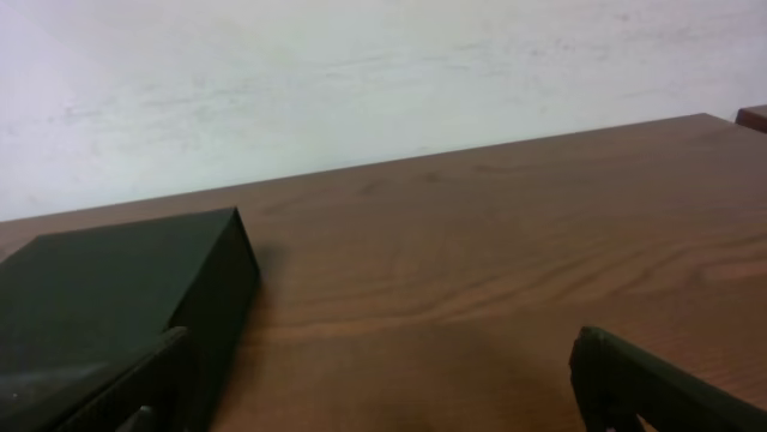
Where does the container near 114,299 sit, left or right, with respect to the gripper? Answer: left
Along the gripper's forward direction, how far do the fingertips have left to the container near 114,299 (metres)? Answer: 0.150
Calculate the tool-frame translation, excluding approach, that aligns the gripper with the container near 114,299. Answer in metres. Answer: left by 0.189; down by 0.097
